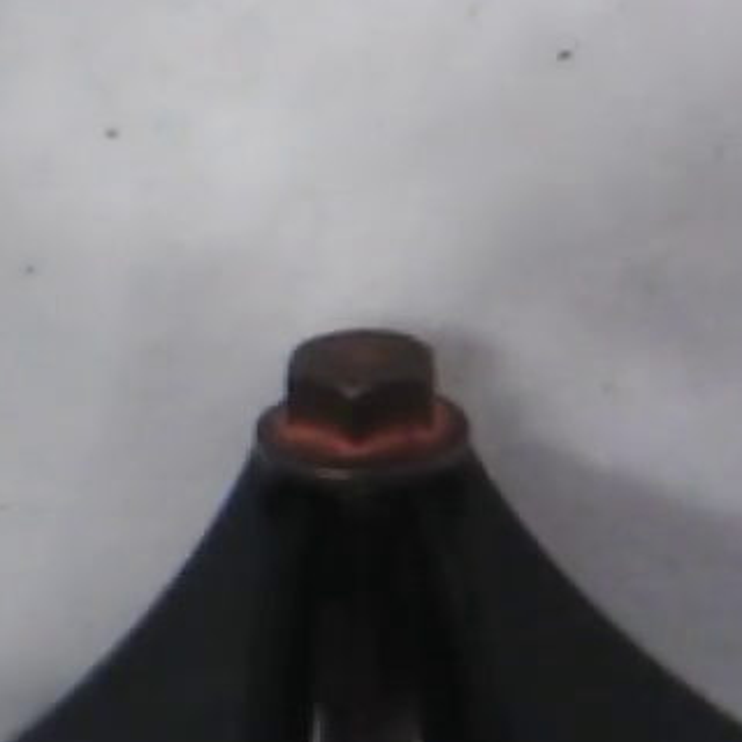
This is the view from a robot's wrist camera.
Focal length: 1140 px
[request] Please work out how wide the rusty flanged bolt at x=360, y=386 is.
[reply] 1.3cm.
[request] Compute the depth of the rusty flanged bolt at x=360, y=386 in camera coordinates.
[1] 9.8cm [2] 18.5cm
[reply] 1
